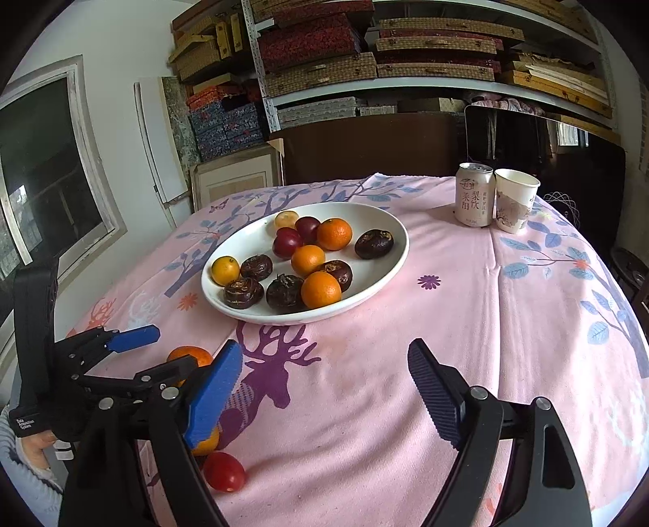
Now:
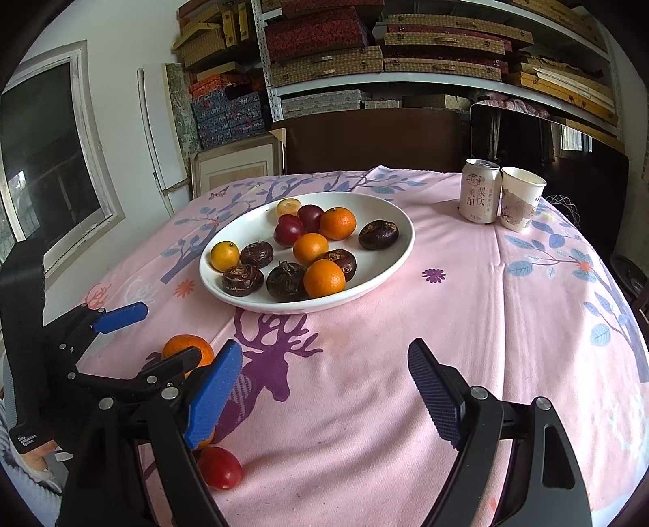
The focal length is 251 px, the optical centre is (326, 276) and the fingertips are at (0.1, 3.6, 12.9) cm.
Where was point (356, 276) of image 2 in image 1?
[352, 285]
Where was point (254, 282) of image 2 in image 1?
[254, 295]
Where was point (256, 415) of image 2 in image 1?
[259, 422]
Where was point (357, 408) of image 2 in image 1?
[354, 413]
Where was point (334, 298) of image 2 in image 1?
[331, 308]
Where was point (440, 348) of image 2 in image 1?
[437, 350]
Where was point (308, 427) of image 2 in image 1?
[308, 432]
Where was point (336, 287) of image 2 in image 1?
[332, 298]
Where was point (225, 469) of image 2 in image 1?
[228, 472]
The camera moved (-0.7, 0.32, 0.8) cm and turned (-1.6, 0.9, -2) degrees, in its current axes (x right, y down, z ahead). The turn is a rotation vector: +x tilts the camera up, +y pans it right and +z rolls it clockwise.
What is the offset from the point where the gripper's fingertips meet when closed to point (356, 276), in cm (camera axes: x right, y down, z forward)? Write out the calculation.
Match in image 1: (352, 285)
Lens distortion: small
Corrected for the turn = (352, 285) rotated by (1.6, -0.9, 2) degrees = (348, 279)
Parallax in x = 348 - 356 = -8 px, too small to triangulate
Depth ≈ 25.8 cm
Right of the camera = (x - centre x) * depth / focal length = (356 - 326) * 25.8 / 251 = 3.1 cm
Down from the camera = (y - centre y) * depth / focal length = (276 - 276) * 25.8 / 251 = 0.0 cm
Offset = (right, down, depth) - fingertips = (3.1, 0.0, 25.8) - (0.1, 3.6, 12.9) = (3.0, -3.6, 12.9) cm
Would closing now pinch that exact spot? no
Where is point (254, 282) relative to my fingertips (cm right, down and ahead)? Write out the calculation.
Match in image 1: (254, 295)
Lens distortion: small
Corrected for the turn = (254, 295) rotated by (1.6, -0.9, 2) degrees = (249, 285)
Parallax in x = 249 - 254 = -5 px, too small to triangulate
Depth ≈ 24.7 cm
Right of the camera ≈ -7.3 cm
Down from the camera ≈ 0.6 cm
Offset = (right, down, depth) - fingertips = (-7.3, 0.6, 24.7) - (0.1, 3.6, 12.9) = (-7.4, -3.0, 11.8) cm
Would closing now pinch that exact spot? no
